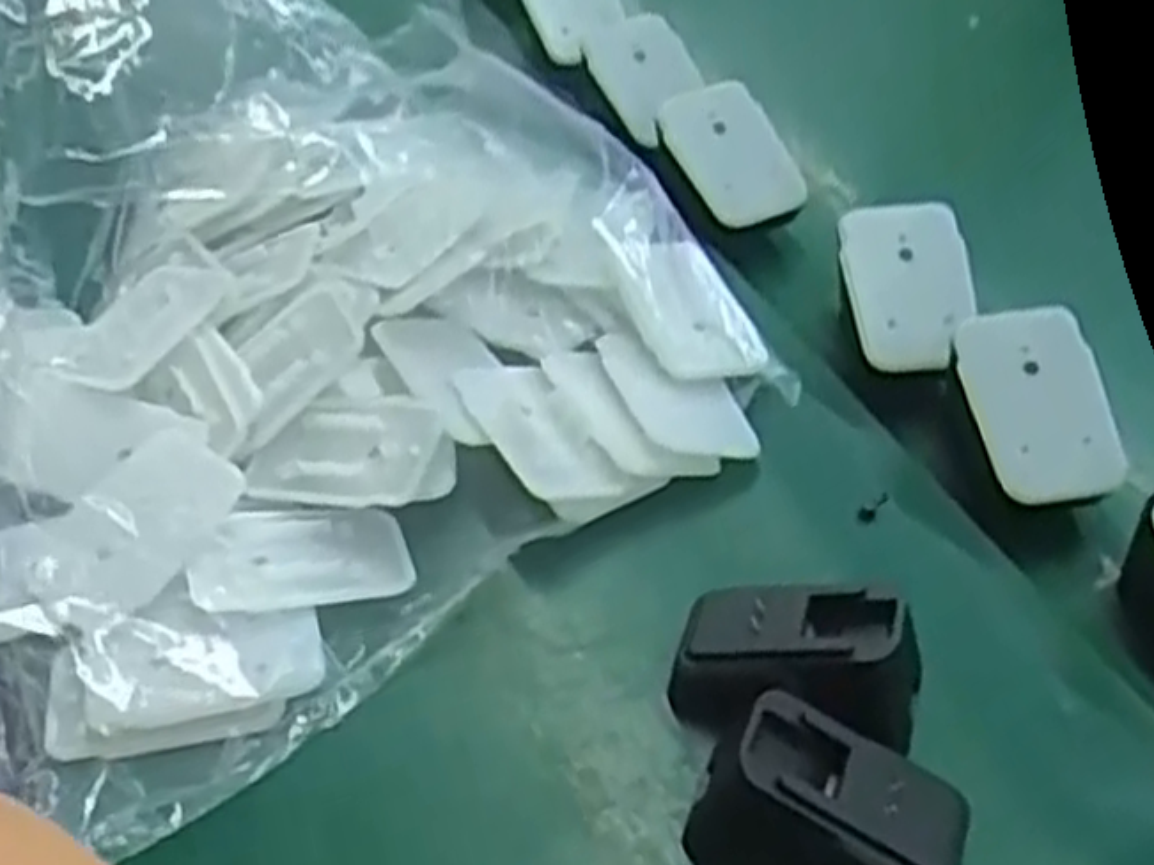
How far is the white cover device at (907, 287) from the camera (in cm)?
44.5
